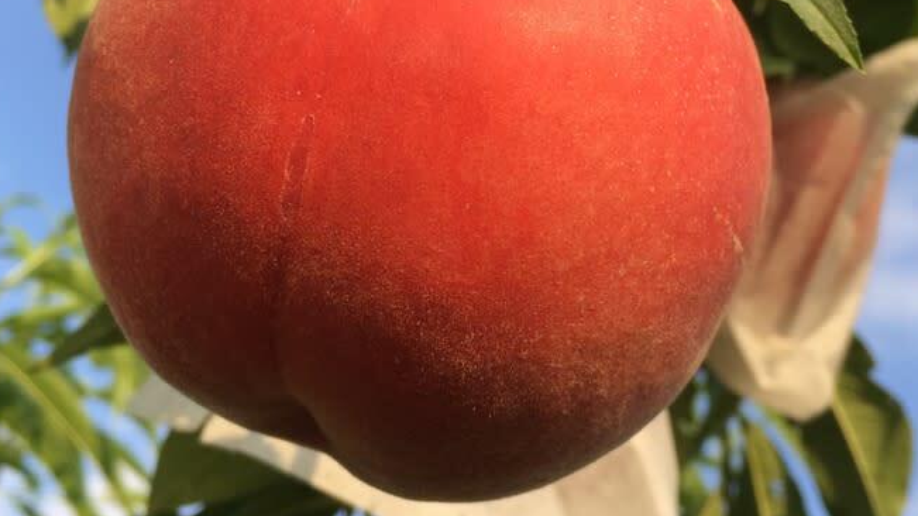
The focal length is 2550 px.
Relative to the camera, the white paper fruit bag @ (x=824, y=226) sits at a depth of 28 inches.
The picture puts the ripe red peach at a depth of 13 inches.
